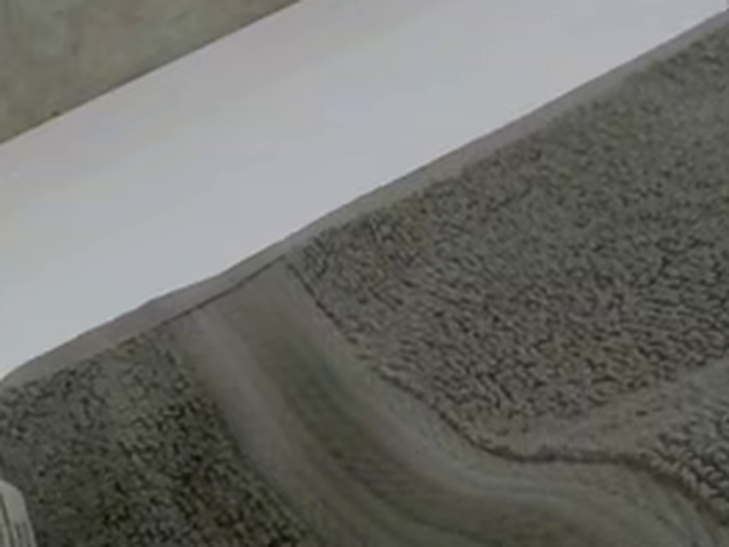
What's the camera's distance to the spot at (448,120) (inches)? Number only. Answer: 18.7
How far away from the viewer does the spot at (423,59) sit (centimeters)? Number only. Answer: 54.0
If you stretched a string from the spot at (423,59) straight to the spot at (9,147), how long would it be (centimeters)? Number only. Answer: 26.0
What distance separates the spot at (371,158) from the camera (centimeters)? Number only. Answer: 46.7
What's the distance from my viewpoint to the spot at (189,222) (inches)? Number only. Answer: 18.4
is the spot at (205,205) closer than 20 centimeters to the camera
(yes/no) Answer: No
